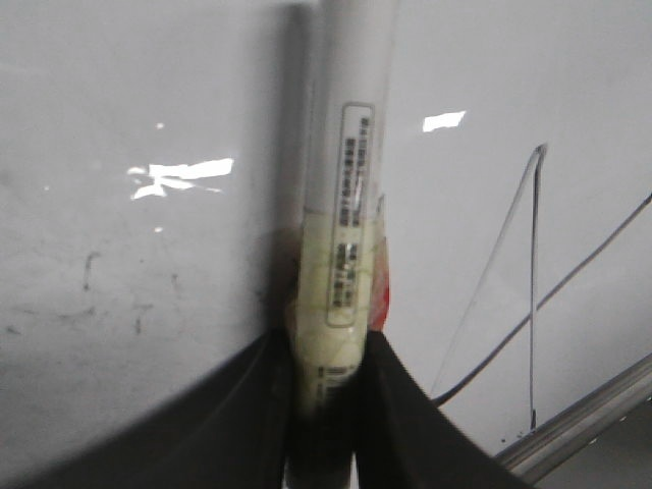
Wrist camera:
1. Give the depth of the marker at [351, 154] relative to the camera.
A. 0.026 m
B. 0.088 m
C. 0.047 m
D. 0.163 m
B.
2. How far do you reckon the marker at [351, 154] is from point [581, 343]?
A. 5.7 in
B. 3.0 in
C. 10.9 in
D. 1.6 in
A.
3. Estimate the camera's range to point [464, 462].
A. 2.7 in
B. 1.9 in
A.
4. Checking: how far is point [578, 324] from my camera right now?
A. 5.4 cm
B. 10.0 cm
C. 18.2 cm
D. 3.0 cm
C.
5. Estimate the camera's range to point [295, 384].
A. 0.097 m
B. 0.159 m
A.
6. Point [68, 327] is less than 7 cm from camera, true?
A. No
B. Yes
A.
